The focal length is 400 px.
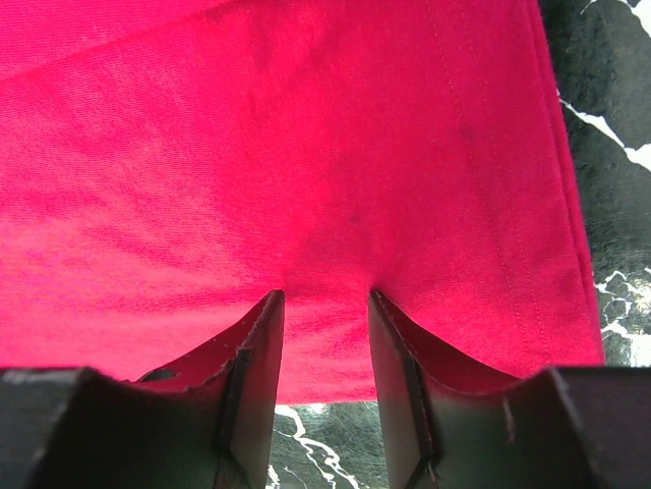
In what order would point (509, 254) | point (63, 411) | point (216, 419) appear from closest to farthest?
point (63, 411) < point (216, 419) < point (509, 254)

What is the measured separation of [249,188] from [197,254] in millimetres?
38

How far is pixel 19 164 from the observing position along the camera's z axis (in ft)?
0.470

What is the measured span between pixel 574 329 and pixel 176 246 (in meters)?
0.148

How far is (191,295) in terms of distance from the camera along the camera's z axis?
166 millimetres

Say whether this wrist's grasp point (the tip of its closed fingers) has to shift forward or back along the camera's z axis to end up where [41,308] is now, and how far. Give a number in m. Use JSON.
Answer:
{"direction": "forward", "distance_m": 0.042}

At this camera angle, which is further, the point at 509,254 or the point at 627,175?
the point at 509,254

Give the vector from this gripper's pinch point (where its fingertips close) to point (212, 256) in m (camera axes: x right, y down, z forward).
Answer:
(-0.043, -0.017, 0.001)

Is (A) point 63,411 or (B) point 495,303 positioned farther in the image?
(B) point 495,303

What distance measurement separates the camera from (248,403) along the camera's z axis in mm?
84

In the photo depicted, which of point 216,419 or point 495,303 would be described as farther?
point 495,303

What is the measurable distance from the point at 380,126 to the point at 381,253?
43 mm

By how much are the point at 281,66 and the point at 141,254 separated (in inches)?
3.71

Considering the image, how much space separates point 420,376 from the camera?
74mm

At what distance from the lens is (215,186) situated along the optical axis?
0.437ft

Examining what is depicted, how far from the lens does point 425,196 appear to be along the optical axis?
12.1cm

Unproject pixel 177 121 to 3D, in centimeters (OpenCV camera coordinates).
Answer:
(-4.7, -3.9, 12.3)

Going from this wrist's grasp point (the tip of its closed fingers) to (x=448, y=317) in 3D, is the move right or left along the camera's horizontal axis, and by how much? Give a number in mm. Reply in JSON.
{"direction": "right", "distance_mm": 45}

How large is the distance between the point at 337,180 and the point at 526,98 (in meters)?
0.056

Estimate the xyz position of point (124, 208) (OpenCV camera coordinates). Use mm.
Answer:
(-75, -15, 146)

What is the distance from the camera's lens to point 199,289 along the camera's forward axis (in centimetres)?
16.2

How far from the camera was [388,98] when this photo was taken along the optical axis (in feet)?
0.351

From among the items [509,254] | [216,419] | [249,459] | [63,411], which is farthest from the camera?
[509,254]

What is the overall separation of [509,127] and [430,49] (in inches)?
1.15

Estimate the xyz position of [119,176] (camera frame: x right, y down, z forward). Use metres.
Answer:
(-0.074, -0.025, 0.139)

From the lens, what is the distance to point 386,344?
10.2 centimetres

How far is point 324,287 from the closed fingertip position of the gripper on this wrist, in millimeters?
5
